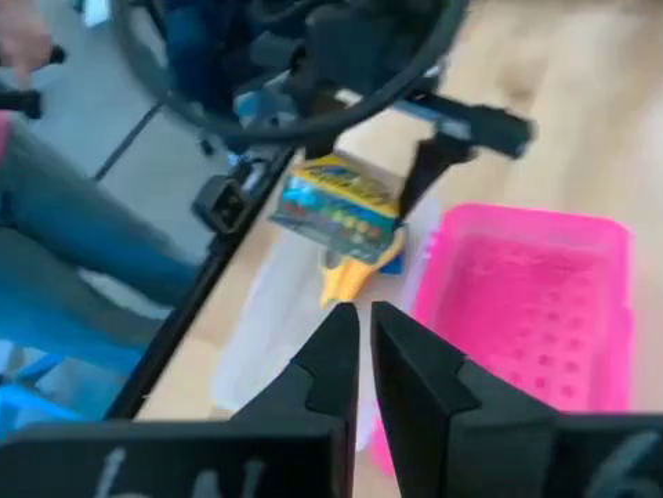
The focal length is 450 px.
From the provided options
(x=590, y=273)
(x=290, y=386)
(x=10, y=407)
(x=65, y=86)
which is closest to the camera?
(x=290, y=386)

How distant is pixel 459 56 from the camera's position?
53.0cm

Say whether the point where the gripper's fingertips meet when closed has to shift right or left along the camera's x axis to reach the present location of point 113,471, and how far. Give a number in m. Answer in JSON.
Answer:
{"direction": "left", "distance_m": 0.026}

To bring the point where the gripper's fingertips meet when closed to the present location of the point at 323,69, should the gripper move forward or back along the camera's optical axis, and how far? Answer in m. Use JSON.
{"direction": "forward", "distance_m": 0.120}

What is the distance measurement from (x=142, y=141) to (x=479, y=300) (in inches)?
82.00

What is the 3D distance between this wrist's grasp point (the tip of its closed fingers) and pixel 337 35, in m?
0.163

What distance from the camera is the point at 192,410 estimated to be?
37.7cm

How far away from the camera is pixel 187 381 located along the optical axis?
39.4 cm

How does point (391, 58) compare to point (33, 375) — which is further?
point (33, 375)

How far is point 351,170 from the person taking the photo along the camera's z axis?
0.954ft

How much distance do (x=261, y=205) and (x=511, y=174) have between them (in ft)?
0.837

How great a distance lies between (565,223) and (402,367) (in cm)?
34.1

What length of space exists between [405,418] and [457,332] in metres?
0.280

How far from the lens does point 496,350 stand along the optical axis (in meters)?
0.330

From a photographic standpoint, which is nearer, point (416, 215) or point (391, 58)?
point (391, 58)

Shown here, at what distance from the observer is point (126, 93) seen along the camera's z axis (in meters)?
2.408

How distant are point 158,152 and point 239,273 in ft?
5.786

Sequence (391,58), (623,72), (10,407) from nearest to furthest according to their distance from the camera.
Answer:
(391,58)
(623,72)
(10,407)

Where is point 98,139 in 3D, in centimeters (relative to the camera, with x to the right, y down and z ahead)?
(-117.7, -55.6, 222.3)

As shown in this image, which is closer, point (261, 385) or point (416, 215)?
point (261, 385)

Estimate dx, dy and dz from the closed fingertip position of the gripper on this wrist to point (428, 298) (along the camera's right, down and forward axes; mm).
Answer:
(71, 22, 260)

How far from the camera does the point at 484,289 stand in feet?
1.178

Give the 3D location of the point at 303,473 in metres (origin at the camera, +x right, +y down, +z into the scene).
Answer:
(-0.002, 0.017, 0.035)

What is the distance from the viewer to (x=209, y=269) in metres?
0.456

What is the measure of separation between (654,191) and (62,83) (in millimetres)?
3176

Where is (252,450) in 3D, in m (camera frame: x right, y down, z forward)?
(-0.006, 0.015, 0.034)

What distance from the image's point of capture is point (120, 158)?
6.803 ft
